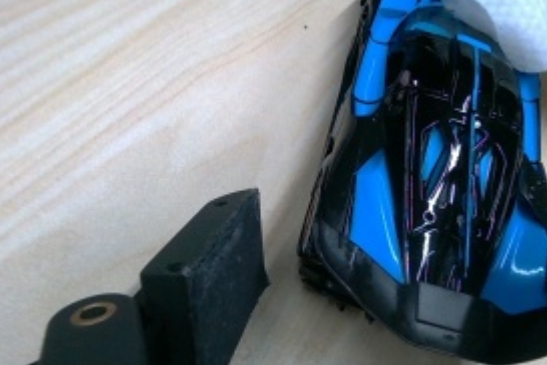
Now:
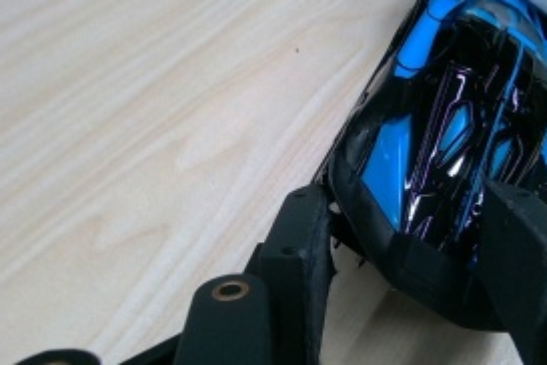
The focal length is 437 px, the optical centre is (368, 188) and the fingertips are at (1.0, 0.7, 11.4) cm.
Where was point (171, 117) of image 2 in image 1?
[155, 95]
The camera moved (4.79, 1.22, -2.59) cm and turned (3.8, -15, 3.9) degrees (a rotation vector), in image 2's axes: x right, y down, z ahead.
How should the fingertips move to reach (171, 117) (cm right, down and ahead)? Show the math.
Same point in image 1: (155, 95)
Lens distortion: small
Without the rotation = (155, 95) rotated by (-3.8, 15, -3.9) degrees = (280, 141)
Disparity in x = 280 − 171 = 109 px
Pixels from centre = 280 − 368 = -88 px
Depth = (focal length × move right − pixels from centre × move ahead) / disparity = (437 × 4.79 − (-88) × (-2.59)) / 109 = (2093.23 − 227.92) / 109 = 1865.31 / 109 = 17.1 cm
Right of the camera = (x − centre x) × depth / focal length = (171 − 368) × 17.1 / 437 = -7.7 cm
Down from the camera = (y − centre y) × depth / focal length = (117 − 188) × 17.1 / 437 = -2.8 cm
From the fingertips = (right, down, depth) − fingertips = (-7.7, -2.8, 17.1) − (1.0, 0.7, 11.4) = (-8.7, -3.5, 5.7) cm
Would the fingertips close on that exact spot? no
